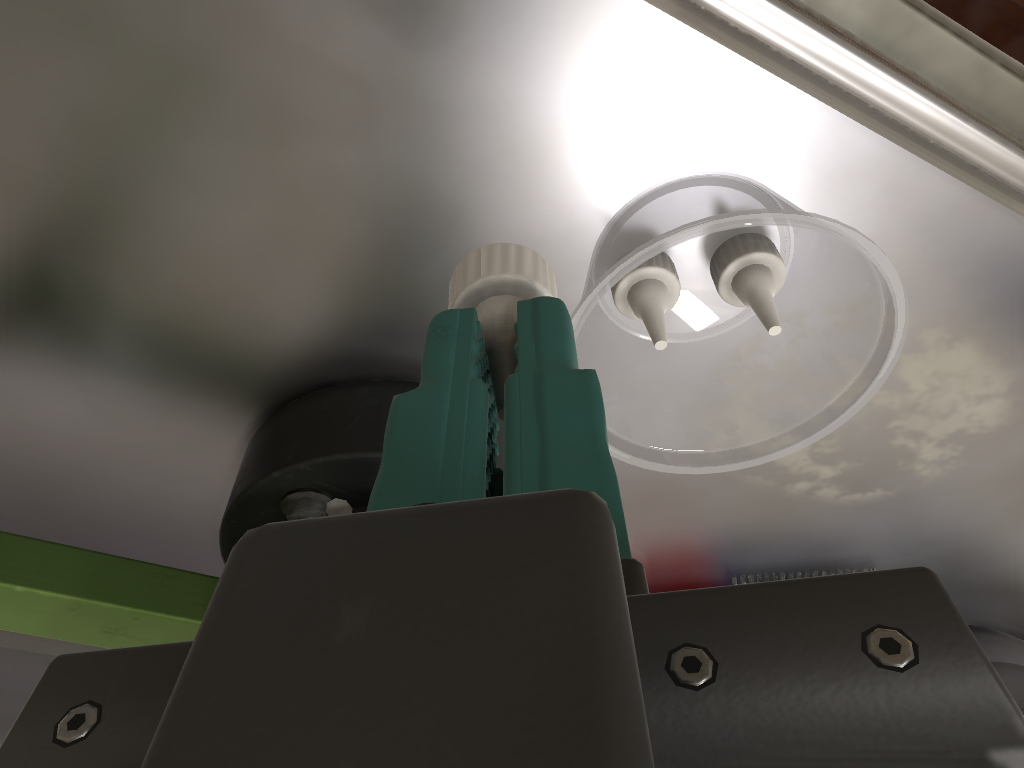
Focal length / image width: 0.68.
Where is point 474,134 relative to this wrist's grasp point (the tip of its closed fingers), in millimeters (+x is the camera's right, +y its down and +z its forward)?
(-12, -81, 89)

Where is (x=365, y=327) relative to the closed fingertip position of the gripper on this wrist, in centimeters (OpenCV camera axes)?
(-6.2, -1.8, 14.6)

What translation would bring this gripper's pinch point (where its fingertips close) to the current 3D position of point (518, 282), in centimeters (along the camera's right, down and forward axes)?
(0.3, -1.6, -0.1)

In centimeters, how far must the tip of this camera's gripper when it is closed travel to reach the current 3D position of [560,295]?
14.2

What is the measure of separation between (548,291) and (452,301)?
2.2 centimetres

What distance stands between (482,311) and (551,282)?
0.062ft

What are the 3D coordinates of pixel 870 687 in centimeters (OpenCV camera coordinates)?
(3.1, 2.6, 6.1)

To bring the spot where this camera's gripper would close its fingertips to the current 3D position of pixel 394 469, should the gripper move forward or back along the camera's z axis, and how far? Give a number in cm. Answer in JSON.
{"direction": "back", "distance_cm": 4.8}

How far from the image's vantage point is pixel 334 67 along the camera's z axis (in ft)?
0.755

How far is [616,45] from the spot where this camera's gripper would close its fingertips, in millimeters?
129

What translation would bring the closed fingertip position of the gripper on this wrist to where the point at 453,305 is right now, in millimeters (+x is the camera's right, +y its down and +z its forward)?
(-12, -12, 4)

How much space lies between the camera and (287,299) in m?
0.294

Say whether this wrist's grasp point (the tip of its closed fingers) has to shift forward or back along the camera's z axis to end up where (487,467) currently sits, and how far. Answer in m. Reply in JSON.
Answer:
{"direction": "back", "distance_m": 0.026}

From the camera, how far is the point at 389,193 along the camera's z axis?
261 millimetres

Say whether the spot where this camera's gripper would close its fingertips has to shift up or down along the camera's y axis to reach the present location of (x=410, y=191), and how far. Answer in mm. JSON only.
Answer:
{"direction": "up", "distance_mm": 65}

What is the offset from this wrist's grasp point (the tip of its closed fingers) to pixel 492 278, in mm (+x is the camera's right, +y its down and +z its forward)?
(-3, -17, -1)

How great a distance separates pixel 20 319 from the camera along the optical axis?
29.8cm

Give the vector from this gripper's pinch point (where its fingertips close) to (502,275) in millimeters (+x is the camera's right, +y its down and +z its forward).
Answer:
(-1, -18, -1)

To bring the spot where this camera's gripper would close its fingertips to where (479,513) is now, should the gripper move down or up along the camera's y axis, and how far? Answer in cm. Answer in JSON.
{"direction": "down", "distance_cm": 1.6}

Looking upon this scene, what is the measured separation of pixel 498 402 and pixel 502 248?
0.135 ft
